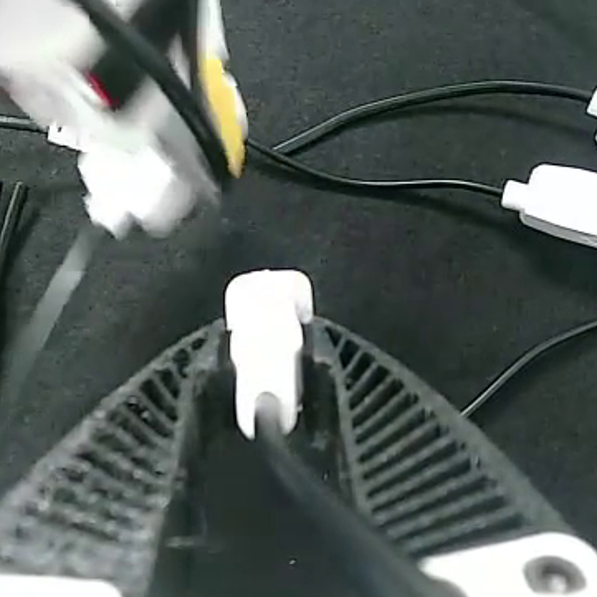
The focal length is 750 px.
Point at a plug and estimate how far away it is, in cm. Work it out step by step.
Position in the image: (267, 321)
Edge pixels: (230, 354), (301, 354)
Apparent span = 301 - 230 = 71 px
Real span: about 1.2 cm
Depth = focal length * real span / apparent span = 750 * 1.2 / 71 = 12.7 cm
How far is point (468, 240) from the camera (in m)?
0.273
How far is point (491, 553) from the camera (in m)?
0.079
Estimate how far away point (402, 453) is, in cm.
9.7
